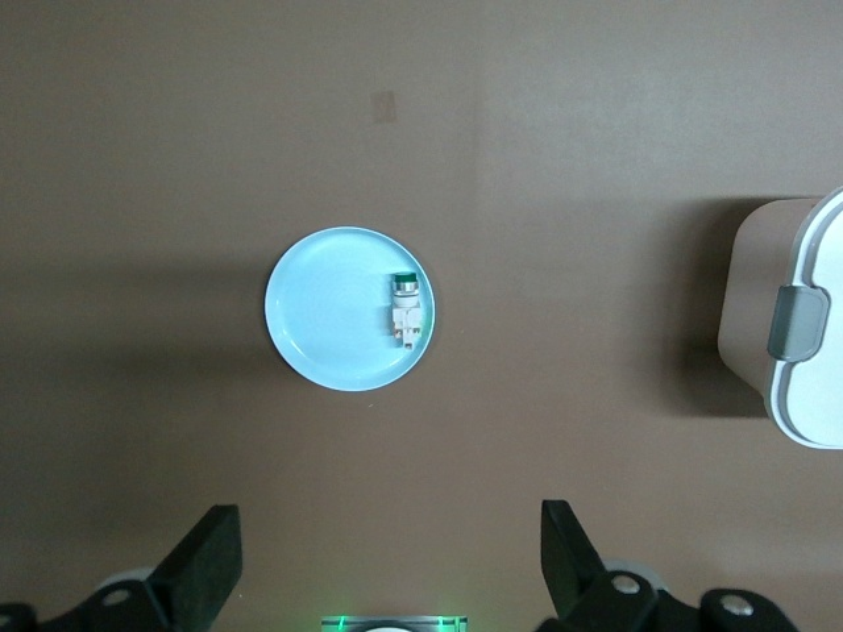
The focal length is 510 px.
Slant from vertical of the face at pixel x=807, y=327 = 88°
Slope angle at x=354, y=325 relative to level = 1°
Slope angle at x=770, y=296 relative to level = 73°
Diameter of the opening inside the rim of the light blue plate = 174 millimeters
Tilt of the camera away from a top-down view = 14°
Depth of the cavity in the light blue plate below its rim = 12 millimeters
